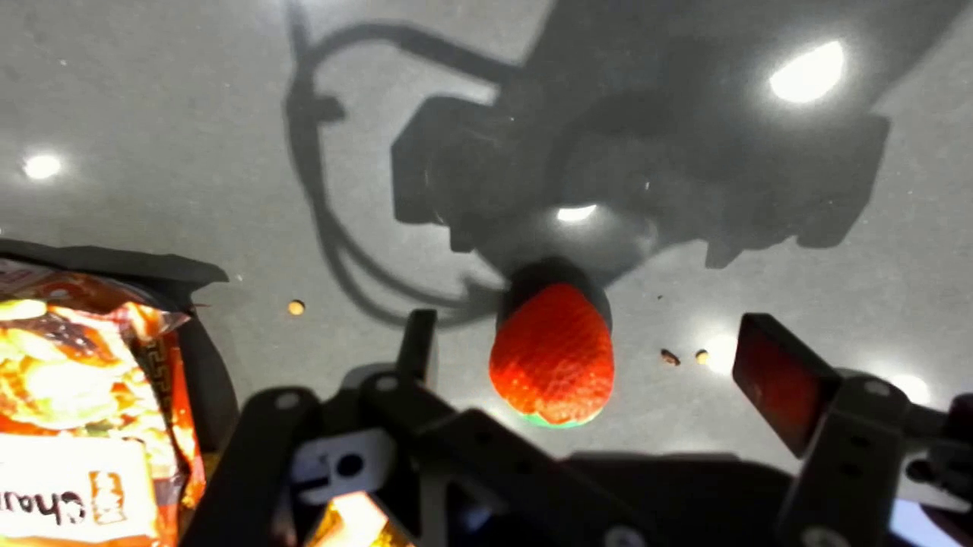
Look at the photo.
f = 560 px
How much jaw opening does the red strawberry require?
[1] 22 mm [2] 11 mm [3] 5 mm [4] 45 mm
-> [4] 45 mm
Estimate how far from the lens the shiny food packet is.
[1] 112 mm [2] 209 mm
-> [2] 209 mm
